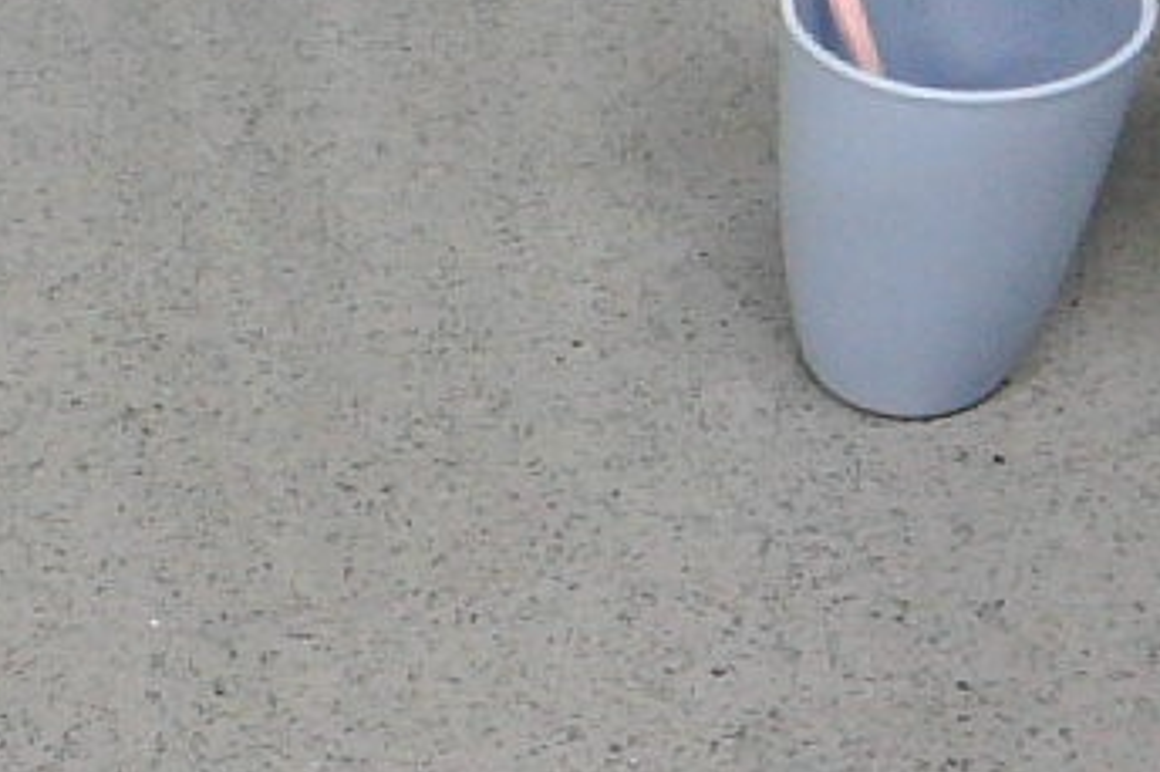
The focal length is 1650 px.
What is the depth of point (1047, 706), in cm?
36.6
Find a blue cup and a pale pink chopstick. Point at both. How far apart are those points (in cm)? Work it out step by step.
Blue cup: pixel (939, 183), depth: about 35.5 cm
Pale pink chopstick: pixel (841, 1), depth: about 37.7 cm
Gap in the image plane: about 4.9 cm
Depth gap = 37.7 - 35.5 = 2.2 cm
Straight-line distance = sqrt(gap in the image plane^2 + depth gap^2) = sqrt(4.9^2 + 2.2^2) = 5.4 cm
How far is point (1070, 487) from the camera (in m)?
0.406
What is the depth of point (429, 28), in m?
0.571
